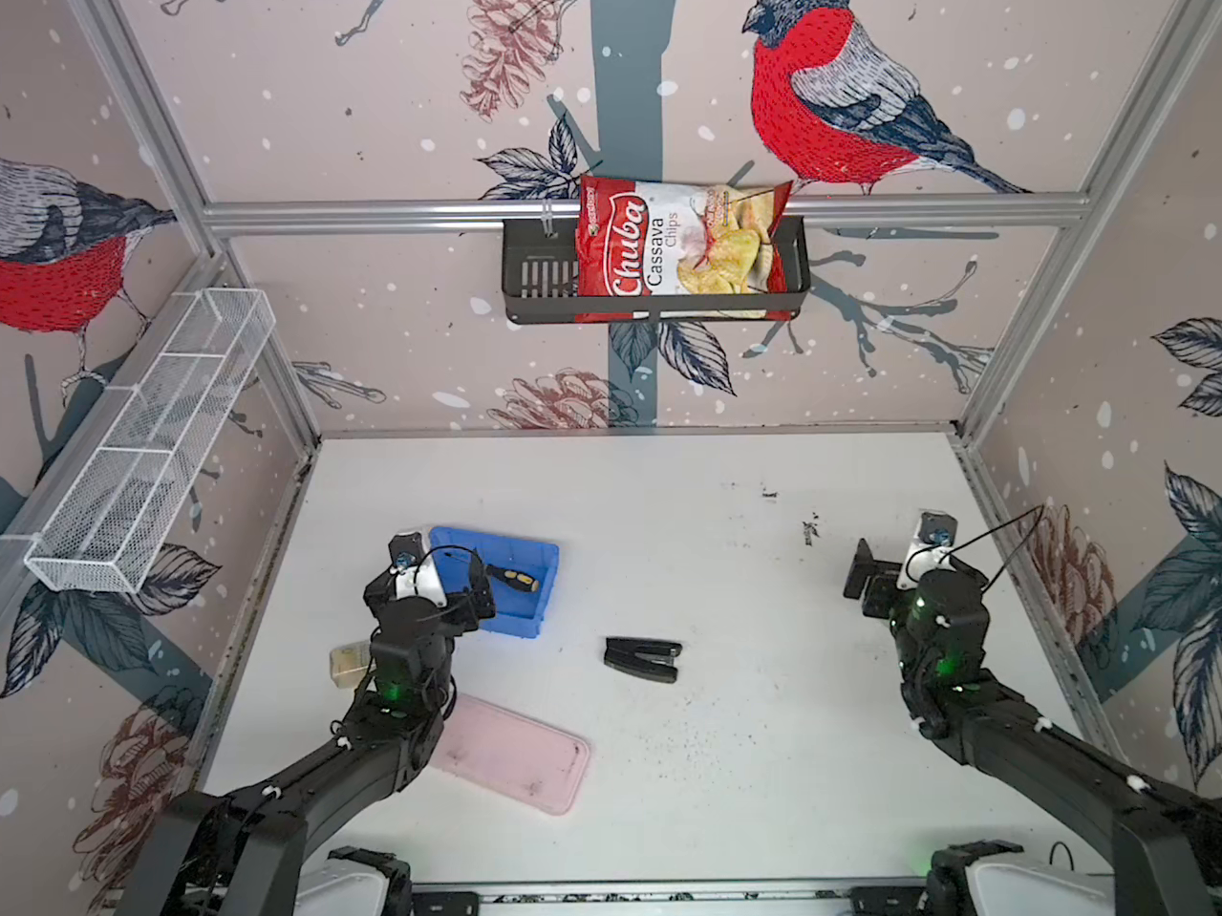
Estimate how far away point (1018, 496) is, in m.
1.153
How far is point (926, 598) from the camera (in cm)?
66.6
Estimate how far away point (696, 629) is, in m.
0.984
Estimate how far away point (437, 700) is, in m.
0.709
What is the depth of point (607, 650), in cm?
94.0
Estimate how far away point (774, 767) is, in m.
0.869
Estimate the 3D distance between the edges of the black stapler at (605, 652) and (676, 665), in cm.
9.8
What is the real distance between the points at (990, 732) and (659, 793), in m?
0.398
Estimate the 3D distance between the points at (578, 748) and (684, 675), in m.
0.180
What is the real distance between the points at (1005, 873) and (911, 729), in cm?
13.4
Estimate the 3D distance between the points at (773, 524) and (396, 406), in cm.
68.2
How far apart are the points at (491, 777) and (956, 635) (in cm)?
54.1
